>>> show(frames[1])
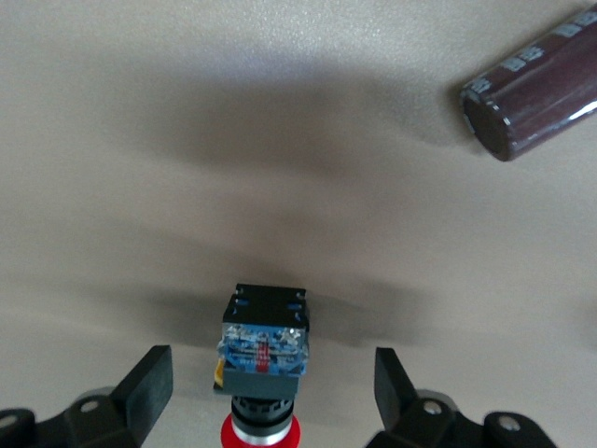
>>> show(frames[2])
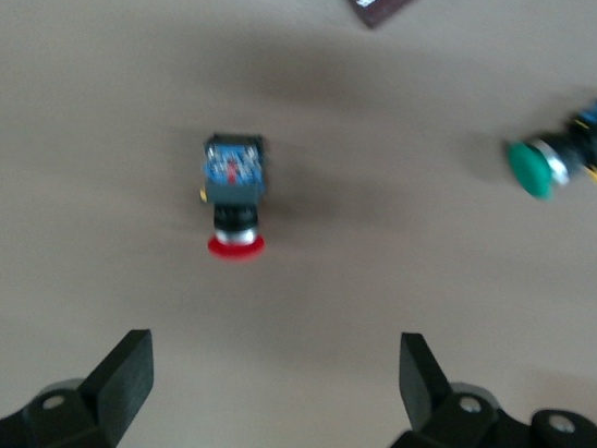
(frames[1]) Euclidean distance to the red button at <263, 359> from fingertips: 0.020 m
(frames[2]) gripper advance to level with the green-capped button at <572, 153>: 0.094 m
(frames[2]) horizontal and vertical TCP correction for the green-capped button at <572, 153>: 0.171 m to the right and 0.070 m up
